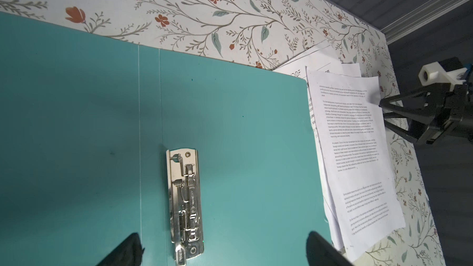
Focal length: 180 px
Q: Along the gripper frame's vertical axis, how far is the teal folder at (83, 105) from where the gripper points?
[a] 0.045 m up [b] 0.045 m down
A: a
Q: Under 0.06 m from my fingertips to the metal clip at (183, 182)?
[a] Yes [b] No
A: b
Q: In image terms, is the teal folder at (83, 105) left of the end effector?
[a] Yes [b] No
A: a
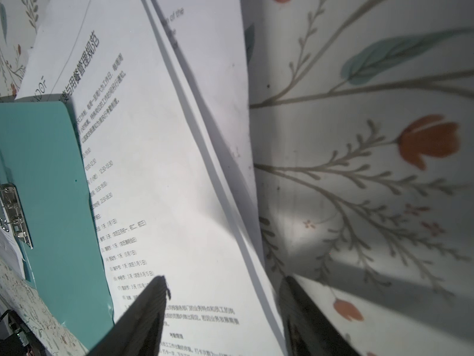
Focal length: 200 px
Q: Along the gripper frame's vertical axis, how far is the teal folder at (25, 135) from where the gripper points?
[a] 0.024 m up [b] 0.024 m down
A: a
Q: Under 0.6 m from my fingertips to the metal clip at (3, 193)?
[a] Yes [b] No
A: a
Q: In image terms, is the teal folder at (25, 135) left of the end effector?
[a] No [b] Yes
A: b
